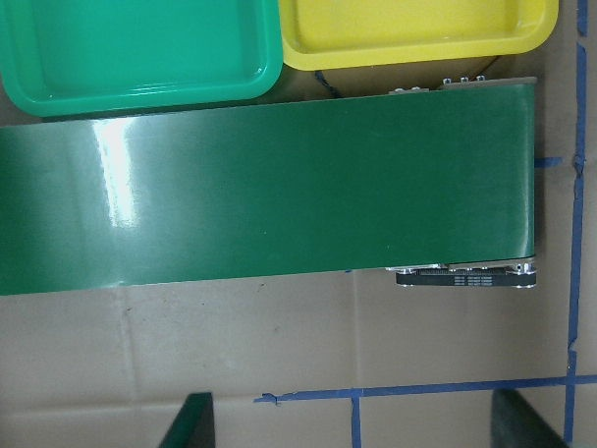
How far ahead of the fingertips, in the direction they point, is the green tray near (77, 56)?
About 30.5 centimeters.
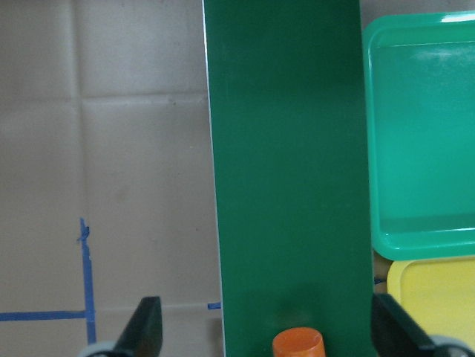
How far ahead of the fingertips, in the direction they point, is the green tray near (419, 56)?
About 25.0 centimeters.
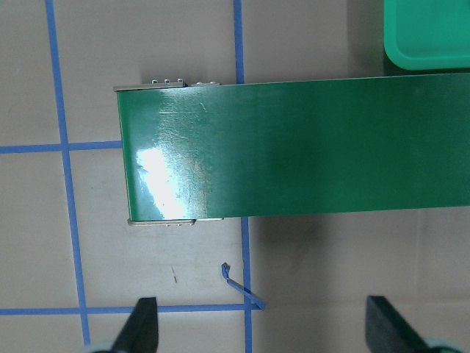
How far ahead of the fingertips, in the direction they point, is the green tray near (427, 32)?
About 29.0 centimeters.
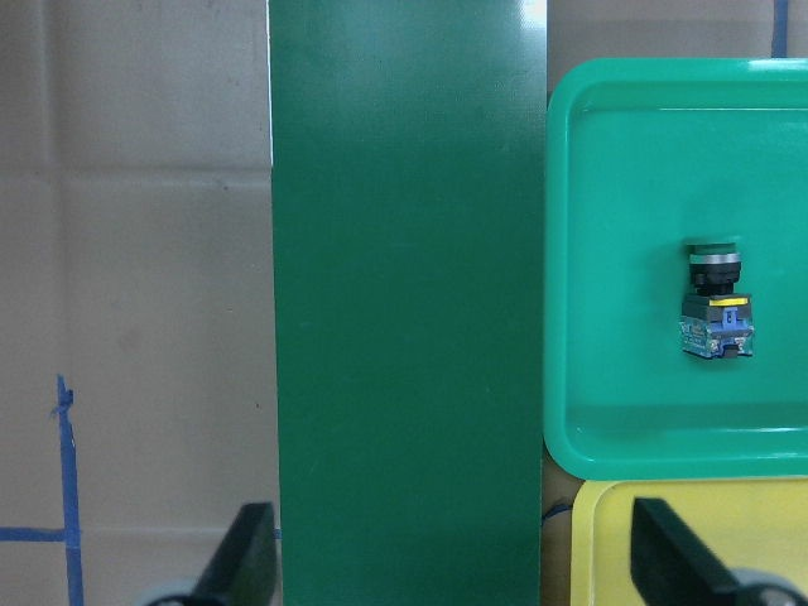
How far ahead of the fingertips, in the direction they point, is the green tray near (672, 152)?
About 24.0 centimeters.
